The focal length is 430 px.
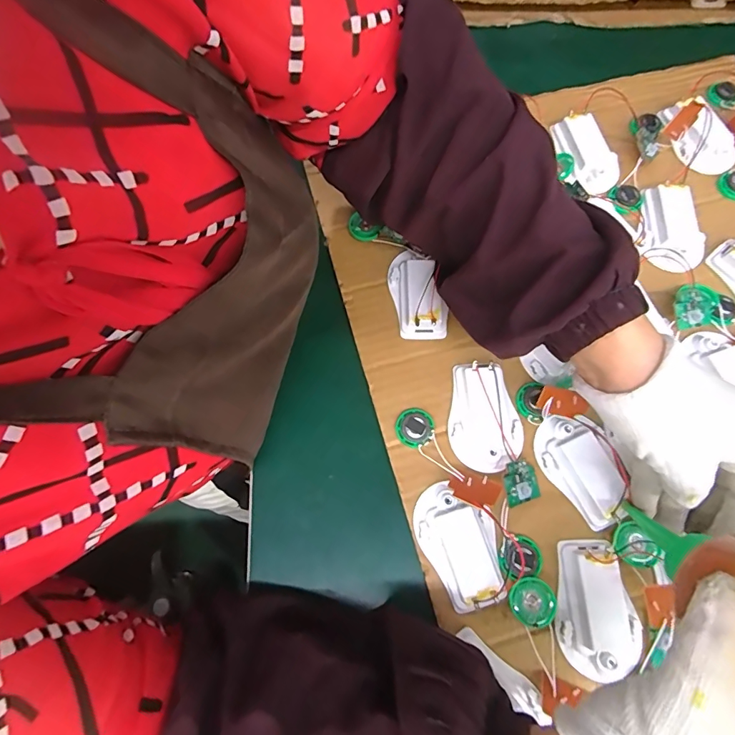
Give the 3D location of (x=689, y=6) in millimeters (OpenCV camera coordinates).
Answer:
(328, -368, 437)

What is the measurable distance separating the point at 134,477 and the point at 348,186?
21.6 cm

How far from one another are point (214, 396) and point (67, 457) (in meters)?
0.071

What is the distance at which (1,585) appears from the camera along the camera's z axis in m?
0.179

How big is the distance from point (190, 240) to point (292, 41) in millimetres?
103

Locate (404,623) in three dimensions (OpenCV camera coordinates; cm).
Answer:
(2.2, 15.3, 25.7)

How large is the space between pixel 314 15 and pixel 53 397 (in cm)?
20.0

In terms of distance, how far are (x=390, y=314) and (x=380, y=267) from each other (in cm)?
4.2

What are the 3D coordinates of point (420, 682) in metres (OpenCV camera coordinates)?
(0.025, 0.150, 0.204)

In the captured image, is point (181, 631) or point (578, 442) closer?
point (181, 631)

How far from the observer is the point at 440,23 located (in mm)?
227

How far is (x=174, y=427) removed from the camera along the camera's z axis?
0.214m

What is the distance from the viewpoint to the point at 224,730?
201 millimetres

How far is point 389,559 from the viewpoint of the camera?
30.0 centimetres

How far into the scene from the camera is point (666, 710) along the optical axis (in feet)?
0.499

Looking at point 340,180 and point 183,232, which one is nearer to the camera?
point 183,232

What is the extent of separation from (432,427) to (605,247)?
159 millimetres

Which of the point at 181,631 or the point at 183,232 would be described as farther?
the point at 181,631

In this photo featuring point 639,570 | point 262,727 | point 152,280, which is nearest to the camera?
point 152,280

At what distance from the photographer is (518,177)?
23.3 cm

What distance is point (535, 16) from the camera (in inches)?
17.54

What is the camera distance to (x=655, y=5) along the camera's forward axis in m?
0.435

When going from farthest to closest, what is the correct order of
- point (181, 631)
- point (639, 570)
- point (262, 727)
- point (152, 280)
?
point (639, 570)
point (181, 631)
point (262, 727)
point (152, 280)
